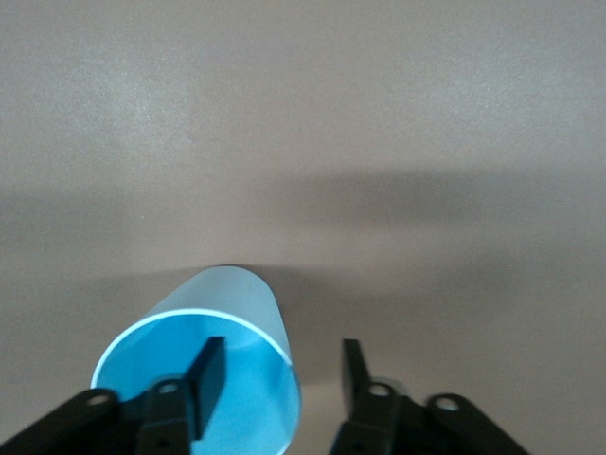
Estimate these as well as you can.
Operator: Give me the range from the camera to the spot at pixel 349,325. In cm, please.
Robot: The camera's distance to the spot at pixel 349,325 comes out to 22.0 cm.
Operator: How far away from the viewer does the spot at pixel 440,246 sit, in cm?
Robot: Measured from the camera, the spot at pixel 440,246 is 21.4 cm away.
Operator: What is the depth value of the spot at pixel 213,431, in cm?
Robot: From the lens, the spot at pixel 213,431 is about 15.2 cm away.
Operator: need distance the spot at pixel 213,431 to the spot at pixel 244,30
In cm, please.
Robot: The Euclidean distance from the spot at pixel 213,431 to the spot at pixel 244,30 measures 18.6 cm.
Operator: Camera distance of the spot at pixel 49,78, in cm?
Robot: The distance from the camera to the spot at pixel 49,78 is 18.1 cm.
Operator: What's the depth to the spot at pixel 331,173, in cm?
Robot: In this image, the depth of the spot at pixel 331,173 is roughly 20.1 cm.
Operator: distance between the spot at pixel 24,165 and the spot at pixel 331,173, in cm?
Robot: In the real scene, the spot at pixel 24,165 and the spot at pixel 331,173 are separated by 16.1 cm, point to point.
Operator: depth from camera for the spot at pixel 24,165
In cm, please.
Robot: The spot at pixel 24,165 sits 18.9 cm from the camera.
